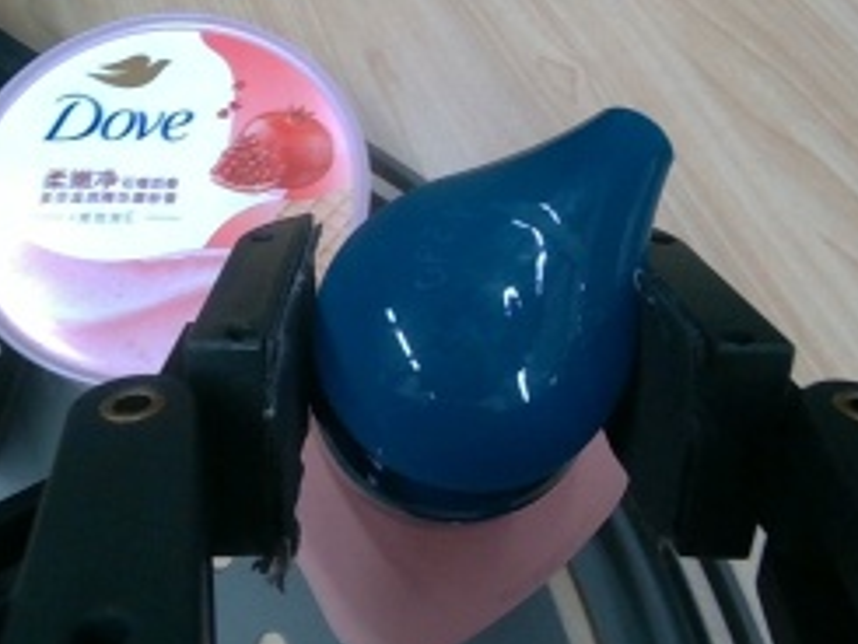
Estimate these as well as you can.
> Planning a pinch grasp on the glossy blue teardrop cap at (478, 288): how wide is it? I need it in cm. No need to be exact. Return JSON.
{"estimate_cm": 4}
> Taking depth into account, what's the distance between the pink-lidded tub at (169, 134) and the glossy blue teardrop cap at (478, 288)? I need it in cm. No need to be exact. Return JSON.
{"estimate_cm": 12}
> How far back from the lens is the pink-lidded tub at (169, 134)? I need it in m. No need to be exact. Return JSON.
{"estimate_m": 0.18}
